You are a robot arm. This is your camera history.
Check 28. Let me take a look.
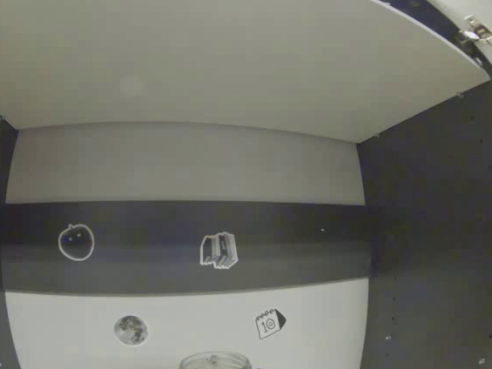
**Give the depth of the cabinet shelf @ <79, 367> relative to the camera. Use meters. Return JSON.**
{"value_m": 0.218}

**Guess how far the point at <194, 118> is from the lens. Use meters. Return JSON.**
{"value_m": 0.344}

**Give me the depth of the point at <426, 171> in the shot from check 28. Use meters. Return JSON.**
{"value_m": 0.301}

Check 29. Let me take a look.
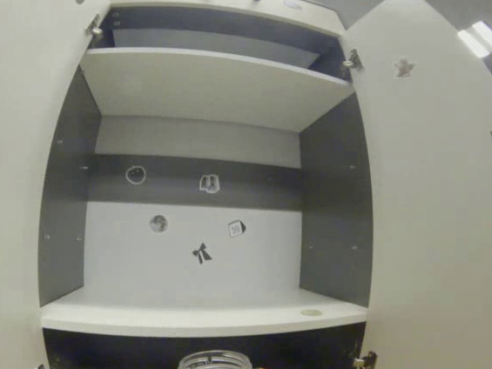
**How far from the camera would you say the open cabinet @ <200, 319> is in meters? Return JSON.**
{"value_m": 0.341}

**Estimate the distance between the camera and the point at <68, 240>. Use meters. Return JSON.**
{"value_m": 0.418}

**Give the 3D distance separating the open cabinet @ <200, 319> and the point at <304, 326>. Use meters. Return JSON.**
{"value_m": 0.150}

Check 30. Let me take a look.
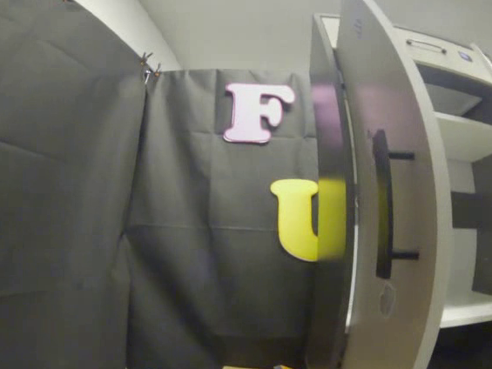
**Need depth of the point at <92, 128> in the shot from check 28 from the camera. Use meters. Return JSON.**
{"value_m": 0.311}

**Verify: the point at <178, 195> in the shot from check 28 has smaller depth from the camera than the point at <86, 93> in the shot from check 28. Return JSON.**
{"value": false}

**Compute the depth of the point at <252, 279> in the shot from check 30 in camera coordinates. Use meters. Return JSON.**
{"value_m": 0.741}

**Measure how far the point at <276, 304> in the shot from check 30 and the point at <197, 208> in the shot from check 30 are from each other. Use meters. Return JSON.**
{"value_m": 0.394}

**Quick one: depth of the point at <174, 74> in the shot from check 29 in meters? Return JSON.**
{"value_m": 0.468}

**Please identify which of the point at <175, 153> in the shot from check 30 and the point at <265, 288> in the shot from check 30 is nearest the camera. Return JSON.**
{"value": "point at <265, 288> in the shot from check 30"}

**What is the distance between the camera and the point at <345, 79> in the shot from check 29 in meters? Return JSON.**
{"value_m": 0.520}

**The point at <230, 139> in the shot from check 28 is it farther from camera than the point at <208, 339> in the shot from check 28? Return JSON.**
{"value": true}

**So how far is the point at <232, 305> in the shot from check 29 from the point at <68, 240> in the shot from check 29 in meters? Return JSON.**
{"value_m": 0.331}

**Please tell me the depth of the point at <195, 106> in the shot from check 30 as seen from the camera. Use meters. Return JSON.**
{"value_m": 0.916}

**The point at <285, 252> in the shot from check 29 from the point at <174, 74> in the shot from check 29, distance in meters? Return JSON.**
{"value_m": 0.514}

